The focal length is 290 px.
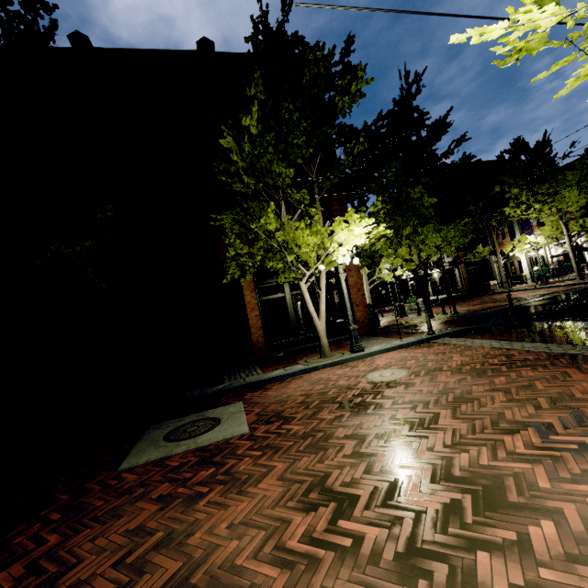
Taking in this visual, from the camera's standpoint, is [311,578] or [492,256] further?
[492,256]

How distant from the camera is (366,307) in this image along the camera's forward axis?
14.3 m

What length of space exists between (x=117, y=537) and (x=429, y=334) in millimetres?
9554

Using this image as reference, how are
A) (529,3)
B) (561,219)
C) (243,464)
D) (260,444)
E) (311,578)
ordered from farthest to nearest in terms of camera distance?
(561,219) > (260,444) > (243,464) > (529,3) > (311,578)

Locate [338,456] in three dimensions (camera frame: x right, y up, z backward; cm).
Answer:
(56, -202, -367)

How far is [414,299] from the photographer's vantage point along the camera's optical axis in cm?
2158

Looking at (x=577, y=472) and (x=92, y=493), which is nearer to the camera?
(x=577, y=472)

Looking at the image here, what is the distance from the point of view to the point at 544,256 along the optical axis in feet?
86.4

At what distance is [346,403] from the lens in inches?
215

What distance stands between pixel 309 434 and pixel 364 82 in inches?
368

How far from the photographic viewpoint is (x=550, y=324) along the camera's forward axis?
8.59 metres

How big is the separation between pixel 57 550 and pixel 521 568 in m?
4.05

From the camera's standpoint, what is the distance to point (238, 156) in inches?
317

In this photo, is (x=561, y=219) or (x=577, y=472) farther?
(x=561, y=219)

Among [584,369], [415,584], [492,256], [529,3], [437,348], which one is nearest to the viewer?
[415,584]

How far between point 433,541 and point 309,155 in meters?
10.7

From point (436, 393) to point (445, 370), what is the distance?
4.64 ft

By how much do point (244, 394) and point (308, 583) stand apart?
5.74m

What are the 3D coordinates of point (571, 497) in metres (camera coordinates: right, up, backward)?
(2.22, -1.62, -2.34)

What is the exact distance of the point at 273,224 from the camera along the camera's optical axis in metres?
8.20

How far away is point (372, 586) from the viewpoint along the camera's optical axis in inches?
76.7

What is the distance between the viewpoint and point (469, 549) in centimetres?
207

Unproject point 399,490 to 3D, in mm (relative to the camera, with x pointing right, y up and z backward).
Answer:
(1013, -1888, -2830)
